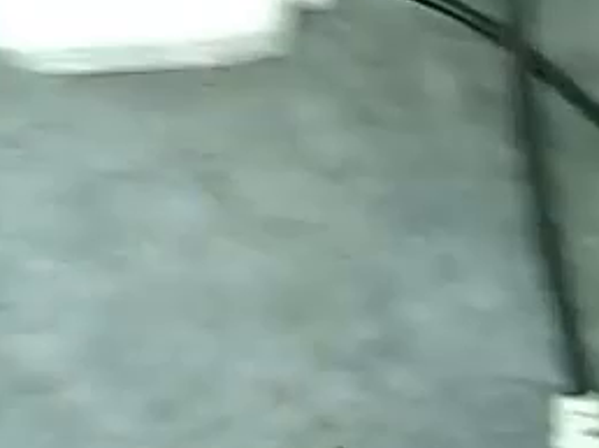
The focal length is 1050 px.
I want to know how far the spot at pixel 588,309 is from the spot at pixel 258,26. [centimeters] Round it. -> 8
Tell me how far into the scene the spot at pixel 588,309 sits, measured from the camera. [centimeters] Round it. -> 21
What is the depth value of the spot at pixel 416,177? [centimeters] Round it. -> 21
What is the depth value of the spot at pixel 270,384? [centimeters] Round it. -> 21
